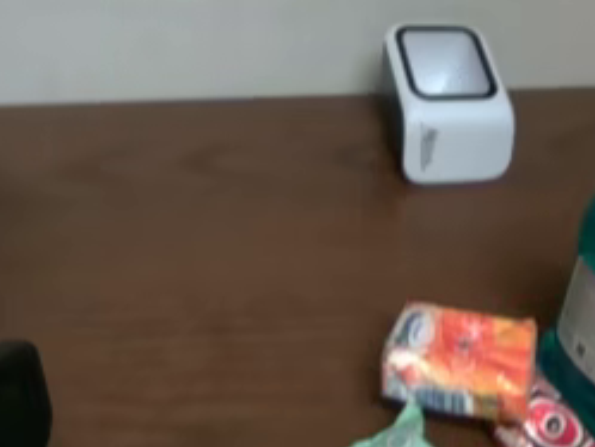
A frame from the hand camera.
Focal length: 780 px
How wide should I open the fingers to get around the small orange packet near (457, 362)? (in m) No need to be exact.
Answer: My estimate is 0.05 metres.
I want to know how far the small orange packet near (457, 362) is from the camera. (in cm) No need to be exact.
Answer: Approximately 38 centimetres.
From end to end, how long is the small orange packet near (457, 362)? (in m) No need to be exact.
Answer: My estimate is 0.07 metres.
